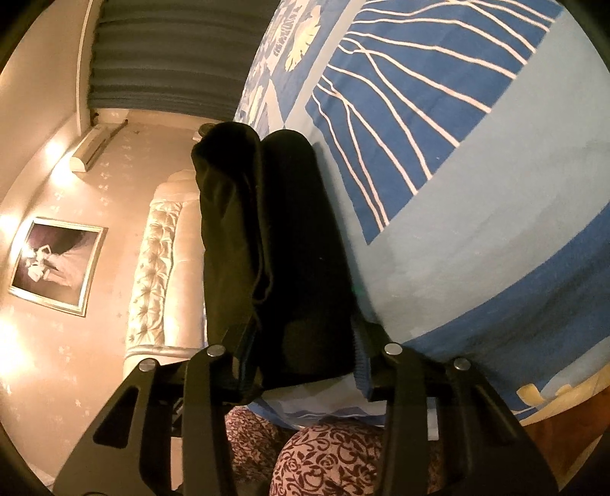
Q: Need the farther of the pants near <289, 229> and the bedcover near <476, 248> from the camera.
A: The pants
Q: Tell me how far into the scene the point at <422, 311> sits, measured from the camera.
A: 0.075 m
Q: Give me the depth of the tufted headboard near <160, 267>.
A: 1.453 m
Q: Report the depth value at the point at <152, 111>.
A: 2.397 m
Q: What's the z-distance of the point at <349, 103> from the camera?
A: 0.128 m
Q: What depth would a depth sensor at the camera report for the point at <384, 83>?
A: 0.097 m
Q: From the camera, how far is the point at <384, 349>?
A: 0.074 m
